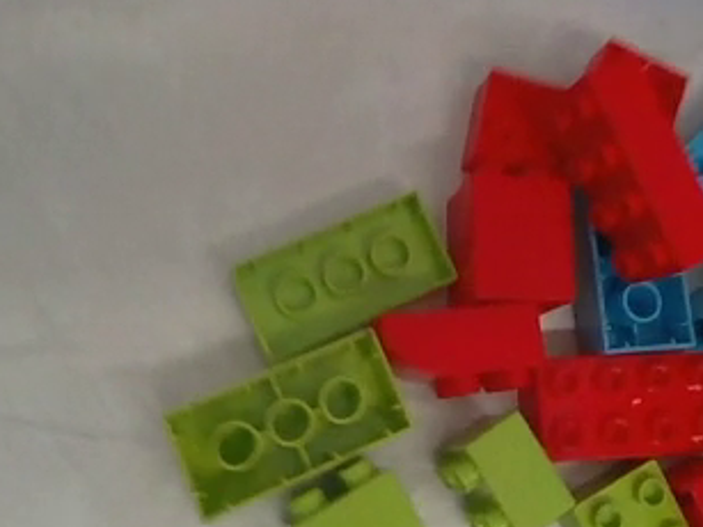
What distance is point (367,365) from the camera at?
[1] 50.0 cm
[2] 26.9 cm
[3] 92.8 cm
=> 2
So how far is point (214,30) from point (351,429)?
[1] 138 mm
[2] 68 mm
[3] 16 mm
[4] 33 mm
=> 1
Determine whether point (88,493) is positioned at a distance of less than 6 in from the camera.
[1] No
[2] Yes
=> 1
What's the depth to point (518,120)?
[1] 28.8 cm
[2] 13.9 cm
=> 1
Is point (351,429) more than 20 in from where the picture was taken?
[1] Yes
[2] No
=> 2
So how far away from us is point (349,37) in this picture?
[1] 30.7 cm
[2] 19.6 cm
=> 1
